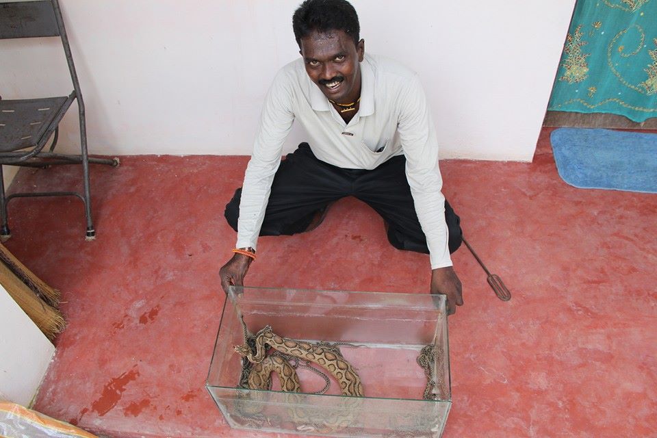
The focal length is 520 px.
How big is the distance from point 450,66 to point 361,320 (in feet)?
4.41

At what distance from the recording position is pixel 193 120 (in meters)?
2.96

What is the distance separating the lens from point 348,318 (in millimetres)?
2096

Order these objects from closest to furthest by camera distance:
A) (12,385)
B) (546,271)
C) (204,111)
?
(12,385) → (546,271) → (204,111)

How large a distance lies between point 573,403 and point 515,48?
1596mm

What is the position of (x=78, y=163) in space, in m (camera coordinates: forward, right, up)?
(3.04, -1.47, 0.33)

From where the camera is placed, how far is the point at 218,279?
2475mm

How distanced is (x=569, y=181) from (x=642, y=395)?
119 cm

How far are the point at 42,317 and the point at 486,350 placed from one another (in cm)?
189

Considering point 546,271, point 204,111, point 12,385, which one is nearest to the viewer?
point 12,385

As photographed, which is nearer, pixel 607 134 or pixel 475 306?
pixel 475 306

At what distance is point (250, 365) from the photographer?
2086 mm

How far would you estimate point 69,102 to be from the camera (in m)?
2.59

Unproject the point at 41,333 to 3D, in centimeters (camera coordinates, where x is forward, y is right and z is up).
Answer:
(217, -120, -48)

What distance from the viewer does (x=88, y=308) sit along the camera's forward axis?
7.90ft

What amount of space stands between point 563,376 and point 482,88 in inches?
56.0

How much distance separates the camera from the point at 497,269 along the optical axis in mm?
2408

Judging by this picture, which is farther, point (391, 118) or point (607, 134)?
point (607, 134)

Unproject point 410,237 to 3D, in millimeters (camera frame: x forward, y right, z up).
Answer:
(2391, 381, -84)

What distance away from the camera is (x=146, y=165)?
3.11 m

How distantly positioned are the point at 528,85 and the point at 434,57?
0.51 metres

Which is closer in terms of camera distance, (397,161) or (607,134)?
(397,161)

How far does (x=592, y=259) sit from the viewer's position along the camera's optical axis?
2420mm
